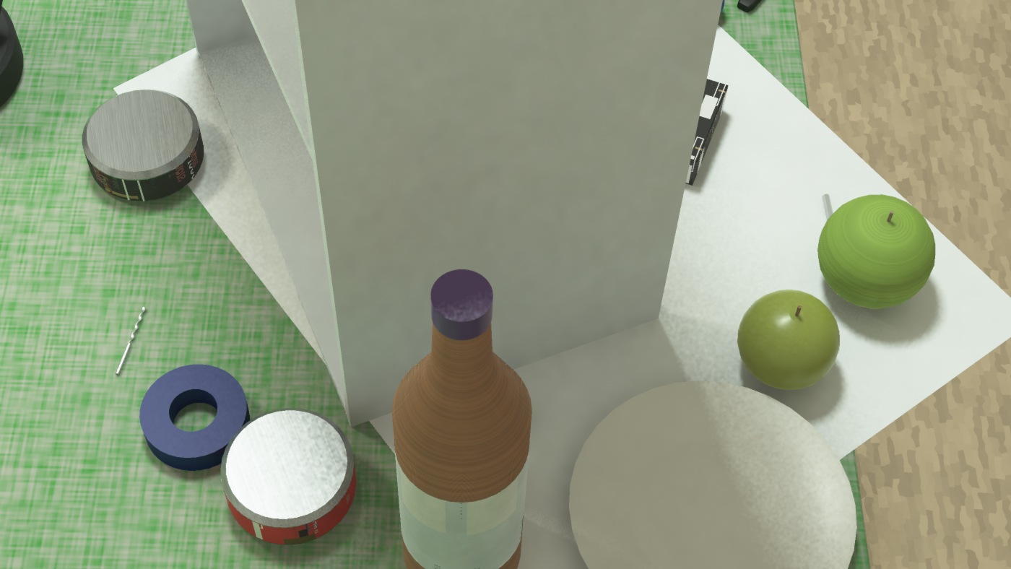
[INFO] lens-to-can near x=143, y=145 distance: 111 centimeters
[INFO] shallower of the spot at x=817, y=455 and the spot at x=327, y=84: the spot at x=327, y=84
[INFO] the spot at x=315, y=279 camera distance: 109 centimeters
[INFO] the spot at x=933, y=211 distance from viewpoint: 226 centimeters
